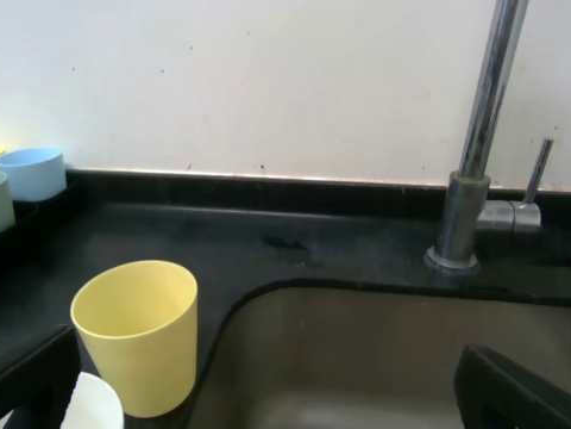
Give a pixel on a wall, and its distance along the optical axis in inches.
=> (244, 82), 19 in
Find the tap. Give the pixel, then the depth in inches.
=> (483, 131), 15 in
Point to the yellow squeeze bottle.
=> I'd need a view that shows the yellow squeeze bottle, and this one doesn't.
How much distance separates the camera from pixel (259, 23)? A rough figure will do. Tell me briefly.
=> Approximately 17 in.
Find the distance between pixel (113, 23) and pixel (264, 185). A rough figure will do. Tell me briefly.
=> Around 11 in.
